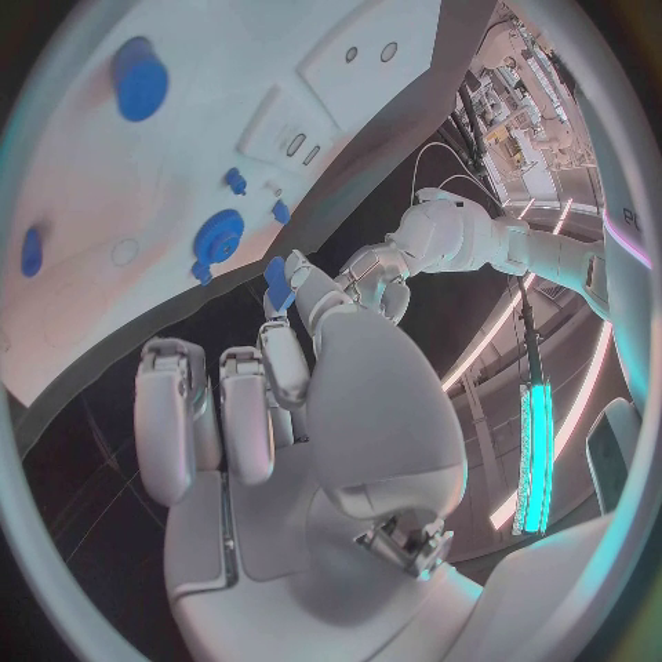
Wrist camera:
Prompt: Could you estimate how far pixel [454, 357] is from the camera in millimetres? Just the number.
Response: 1107

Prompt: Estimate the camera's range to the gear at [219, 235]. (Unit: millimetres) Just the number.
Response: 163

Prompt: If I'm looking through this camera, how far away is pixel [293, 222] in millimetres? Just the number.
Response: 337

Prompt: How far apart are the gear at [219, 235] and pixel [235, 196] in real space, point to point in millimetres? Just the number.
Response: 35

